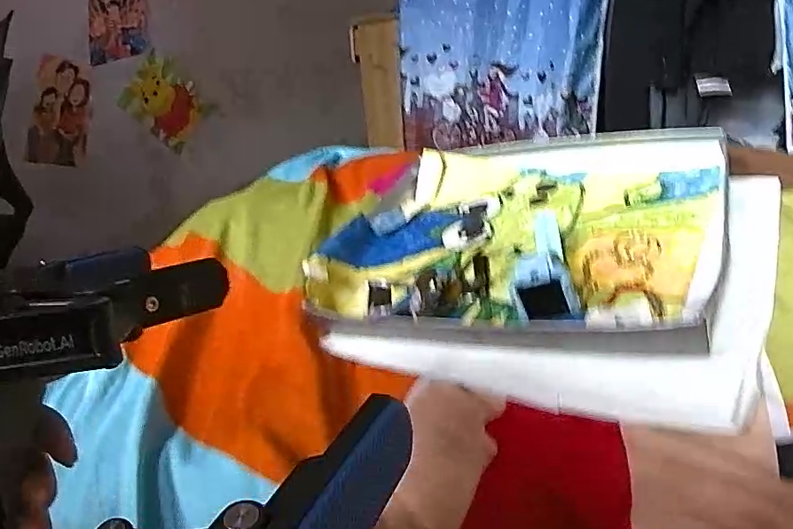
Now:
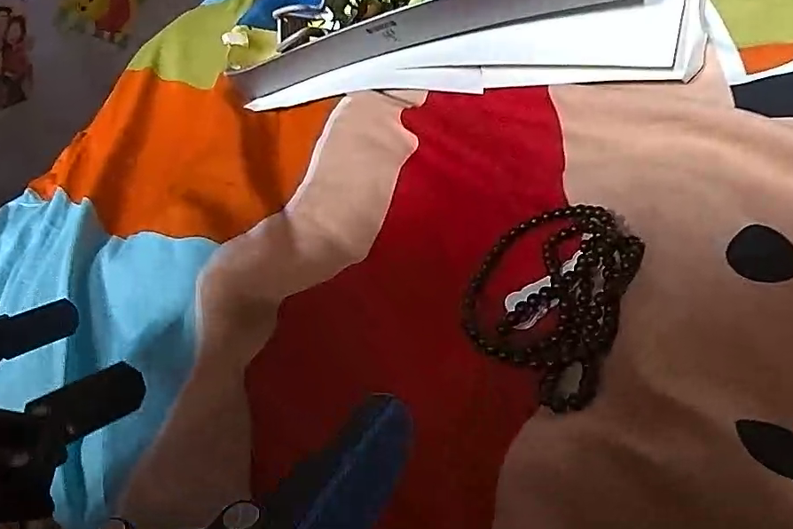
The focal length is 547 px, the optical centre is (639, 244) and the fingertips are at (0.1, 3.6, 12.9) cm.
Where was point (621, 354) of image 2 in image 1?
out of view
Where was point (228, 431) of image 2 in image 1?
out of view
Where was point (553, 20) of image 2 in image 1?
[628, 358]
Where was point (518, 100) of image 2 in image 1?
[591, 428]
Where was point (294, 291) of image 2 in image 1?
out of view
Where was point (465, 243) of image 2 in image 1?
out of view
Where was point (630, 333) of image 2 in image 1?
out of view
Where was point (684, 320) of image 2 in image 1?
out of view
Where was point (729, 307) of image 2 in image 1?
out of view
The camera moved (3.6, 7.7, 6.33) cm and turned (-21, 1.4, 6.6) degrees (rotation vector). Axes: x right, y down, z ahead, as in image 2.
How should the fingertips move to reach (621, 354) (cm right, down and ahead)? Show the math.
Same point in image 1: out of view, so can't triangulate
Depth ≈ 19.1 cm
Right of the camera = (x - centre x) · depth / focal length = (621 - 639) · 19.1 / 547 = -0.6 cm
Down from the camera = (y - centre y) · depth / focal length = (354 - 244) · 19.1 / 547 = 3.8 cm
Offset = (right, down, depth) - fingertips = (-0.6, 3.8, 19.1) - (0.1, 3.6, 12.9) = (-0.7, 0.2, 6.2) cm
Would closing now pinch that exact spot? no
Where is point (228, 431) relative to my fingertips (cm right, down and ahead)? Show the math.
Same point in image 1: out of view, so can't triangulate
Depth ≈ 16.1 cm
Right of the camera ≈ -16.3 cm
Down from the camera ≈ 7.4 cm
Offset = (right, down, depth) - fingertips = (-16.3, 7.4, 16.1) - (0.1, 3.6, 12.9) = (-16.4, 3.8, 3.2) cm
Would closing now pinch that exact spot? no
